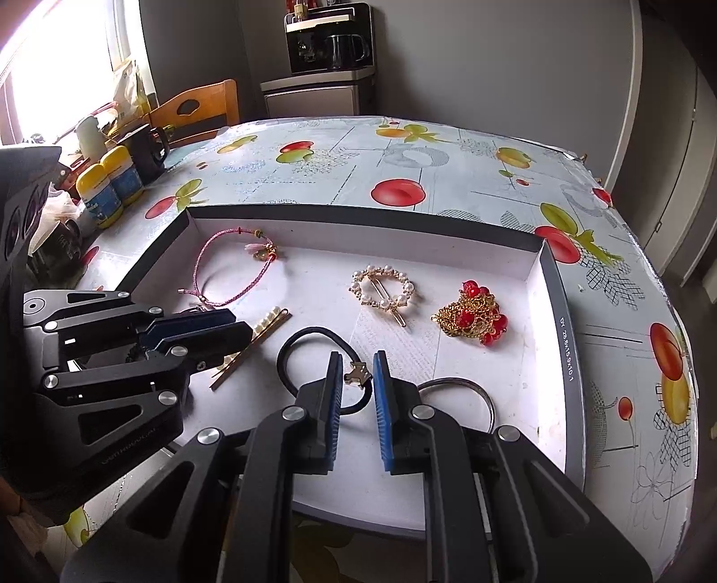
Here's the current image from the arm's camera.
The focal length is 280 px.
[request] What's the distance from my viewpoint to the spot at 253,107?
A: 26.0 centimetres B: 255.6 centimetres C: 55.6 centimetres D: 119.3 centimetres
[reply] D
[request] distance camera the spot at 472,134
A: 12.9 centimetres B: 39.6 centimetres C: 7.4 centimetres D: 22.6 centimetres
[reply] B
[request] is the spot at 351,396 more distant from the lens than the spot at 341,63
A: No B: Yes
[reply] A
[request] I need the actual distance from the spot at 215,106 to the spot at 472,134, not the on-screen one.
A: 41.0 centimetres B: 103.2 centimetres C: 65.1 centimetres
[reply] C
[request] how much behind the spot at 383,413 is the spot at 215,106
A: 47.0 centimetres B: 21.5 centimetres
[reply] A
